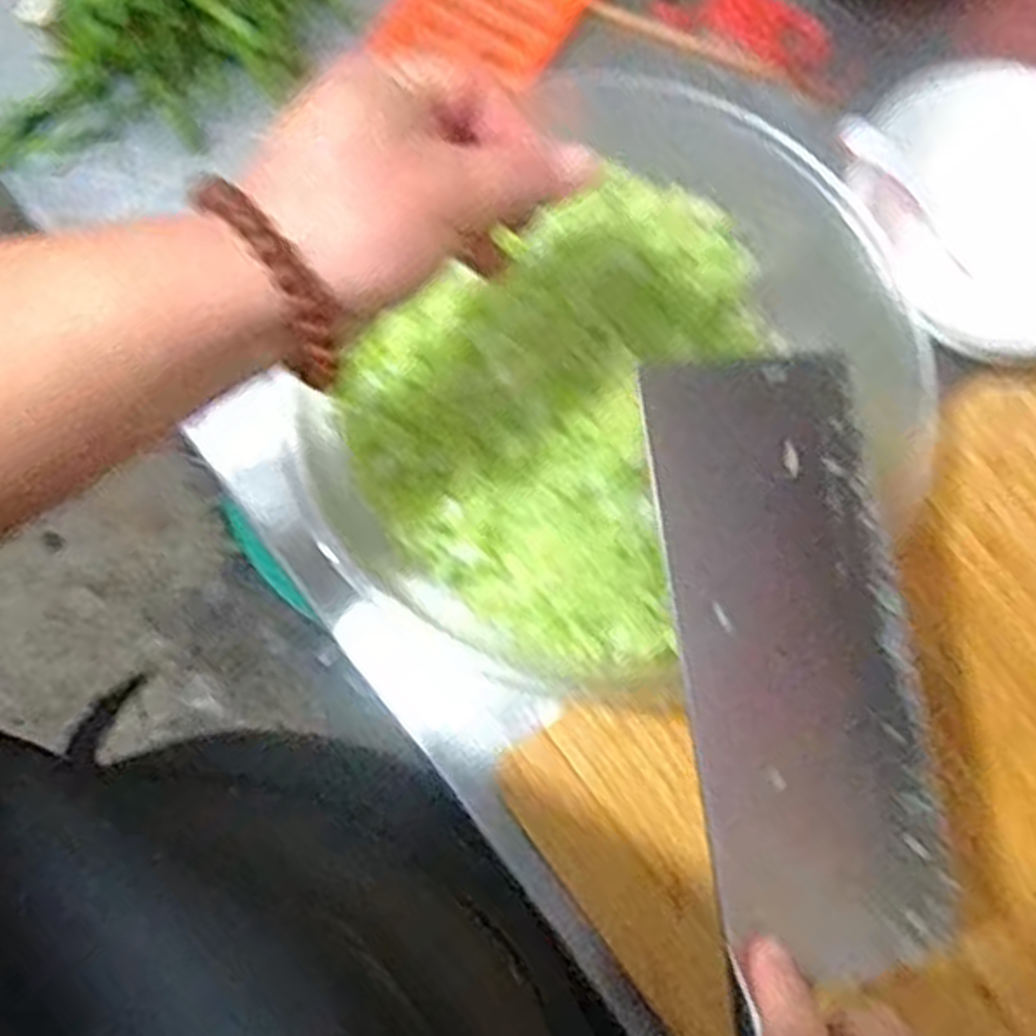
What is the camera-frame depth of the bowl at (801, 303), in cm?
54.9
